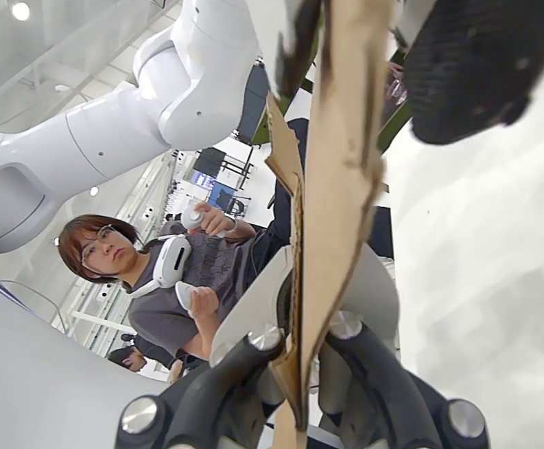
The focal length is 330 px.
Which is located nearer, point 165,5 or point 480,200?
point 480,200

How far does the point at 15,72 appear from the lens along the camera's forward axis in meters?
4.639

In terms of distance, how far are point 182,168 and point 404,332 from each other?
5905mm

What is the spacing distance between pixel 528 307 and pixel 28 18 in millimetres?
5970

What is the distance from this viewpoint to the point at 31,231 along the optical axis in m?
0.445

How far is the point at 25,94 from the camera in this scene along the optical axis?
4757mm

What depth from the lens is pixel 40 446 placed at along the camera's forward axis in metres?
0.301

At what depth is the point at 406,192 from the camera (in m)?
0.427

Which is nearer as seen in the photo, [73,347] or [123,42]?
[73,347]

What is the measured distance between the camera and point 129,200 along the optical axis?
5492 millimetres

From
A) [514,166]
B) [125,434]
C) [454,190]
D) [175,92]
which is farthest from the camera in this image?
[175,92]

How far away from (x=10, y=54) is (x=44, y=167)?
549.9 centimetres

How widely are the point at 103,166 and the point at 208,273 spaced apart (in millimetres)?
646

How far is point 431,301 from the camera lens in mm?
303

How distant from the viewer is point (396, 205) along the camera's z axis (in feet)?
1.439

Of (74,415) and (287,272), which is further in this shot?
(74,415)

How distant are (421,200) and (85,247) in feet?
3.119

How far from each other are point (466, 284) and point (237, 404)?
0.266 meters

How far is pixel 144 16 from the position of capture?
6.144m

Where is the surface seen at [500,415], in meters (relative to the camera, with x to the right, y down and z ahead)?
(0.156, 0.133, 0.192)

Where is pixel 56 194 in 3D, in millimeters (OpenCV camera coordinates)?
(-274, -37, 447)

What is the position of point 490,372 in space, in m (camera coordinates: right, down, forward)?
(0.161, 0.110, 0.212)

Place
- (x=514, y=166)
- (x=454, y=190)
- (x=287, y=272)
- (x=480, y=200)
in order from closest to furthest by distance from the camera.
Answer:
(x=287, y=272) < (x=514, y=166) < (x=480, y=200) < (x=454, y=190)
